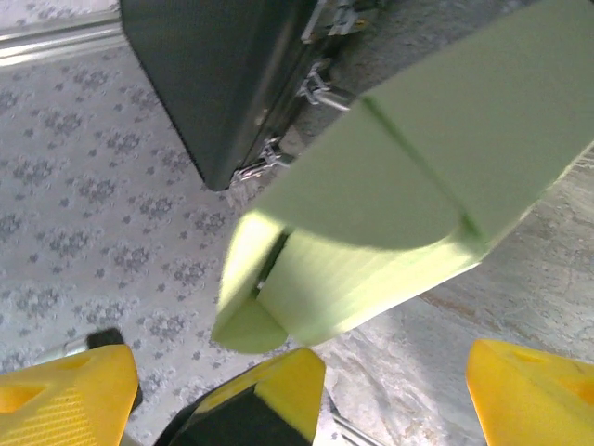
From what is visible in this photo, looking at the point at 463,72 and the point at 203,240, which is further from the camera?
the point at 203,240

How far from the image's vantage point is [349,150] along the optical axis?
0.224ft

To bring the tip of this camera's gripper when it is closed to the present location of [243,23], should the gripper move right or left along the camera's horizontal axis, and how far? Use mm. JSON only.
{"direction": "left", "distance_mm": 28}

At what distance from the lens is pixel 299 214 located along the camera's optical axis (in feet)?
0.197

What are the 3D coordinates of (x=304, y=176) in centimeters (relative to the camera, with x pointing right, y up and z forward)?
(0.1, 0.8, 6.4)

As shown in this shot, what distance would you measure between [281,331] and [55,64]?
23.84 inches

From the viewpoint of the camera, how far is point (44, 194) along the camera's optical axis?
52.1 cm

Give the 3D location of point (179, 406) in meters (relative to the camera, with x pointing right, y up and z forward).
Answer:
(-0.172, -0.265, 0.522)

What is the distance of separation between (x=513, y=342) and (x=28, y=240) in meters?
0.585

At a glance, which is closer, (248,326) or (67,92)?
(248,326)

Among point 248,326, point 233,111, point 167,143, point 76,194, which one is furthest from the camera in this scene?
point 167,143

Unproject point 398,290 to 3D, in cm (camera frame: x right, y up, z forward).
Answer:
(2.7, -1.8, 9.7)

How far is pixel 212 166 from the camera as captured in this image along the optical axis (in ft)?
1.052

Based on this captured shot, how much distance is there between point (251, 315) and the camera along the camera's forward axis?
7.62 inches

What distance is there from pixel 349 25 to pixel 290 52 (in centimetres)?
3.0

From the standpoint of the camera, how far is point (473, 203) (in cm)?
7.1

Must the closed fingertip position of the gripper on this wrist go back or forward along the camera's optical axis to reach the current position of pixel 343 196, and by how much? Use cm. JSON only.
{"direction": "back", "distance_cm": 3.0}

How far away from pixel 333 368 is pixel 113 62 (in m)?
0.592

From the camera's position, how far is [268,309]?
0.634 ft

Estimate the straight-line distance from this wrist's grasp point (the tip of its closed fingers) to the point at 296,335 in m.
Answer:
0.099

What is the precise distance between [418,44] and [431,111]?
4.77 inches

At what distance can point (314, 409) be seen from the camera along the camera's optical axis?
0.542ft

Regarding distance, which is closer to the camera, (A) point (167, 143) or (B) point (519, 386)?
(B) point (519, 386)

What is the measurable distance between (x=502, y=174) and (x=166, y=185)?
22.46 inches

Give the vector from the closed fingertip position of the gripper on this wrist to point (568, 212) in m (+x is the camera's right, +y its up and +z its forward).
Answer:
(0.113, 0.040, 0.058)

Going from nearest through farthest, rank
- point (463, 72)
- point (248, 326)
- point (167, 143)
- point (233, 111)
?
point (463, 72), point (248, 326), point (233, 111), point (167, 143)

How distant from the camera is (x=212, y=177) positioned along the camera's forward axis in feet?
1.100
